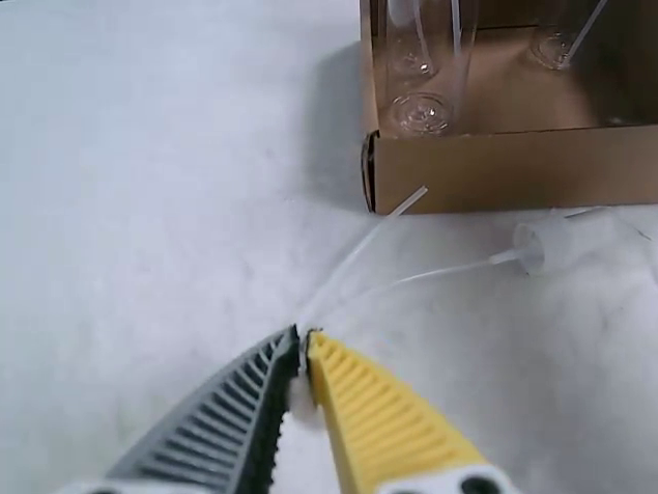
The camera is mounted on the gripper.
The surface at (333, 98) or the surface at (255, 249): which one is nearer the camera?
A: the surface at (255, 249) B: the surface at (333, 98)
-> A
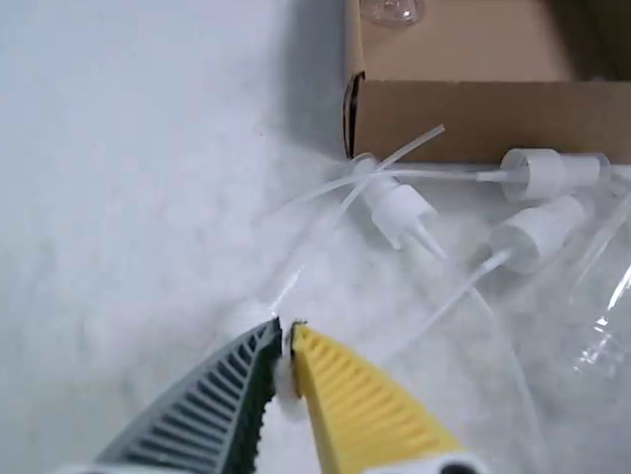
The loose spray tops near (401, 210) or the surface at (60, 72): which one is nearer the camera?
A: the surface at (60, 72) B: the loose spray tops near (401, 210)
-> B
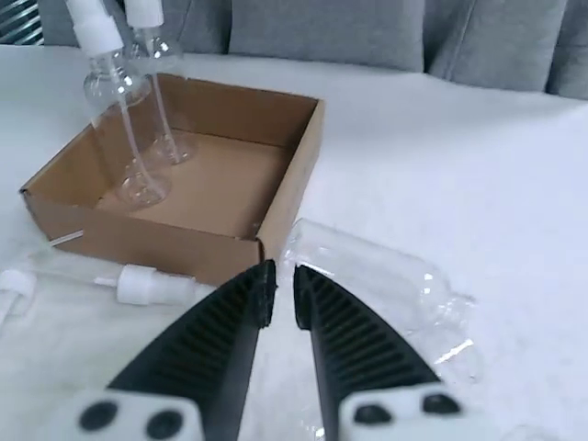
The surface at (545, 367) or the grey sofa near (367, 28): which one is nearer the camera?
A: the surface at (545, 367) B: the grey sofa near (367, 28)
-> A
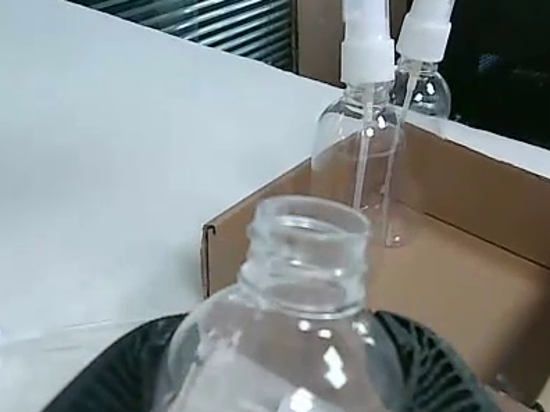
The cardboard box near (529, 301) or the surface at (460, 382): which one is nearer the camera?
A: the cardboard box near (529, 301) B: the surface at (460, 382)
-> B
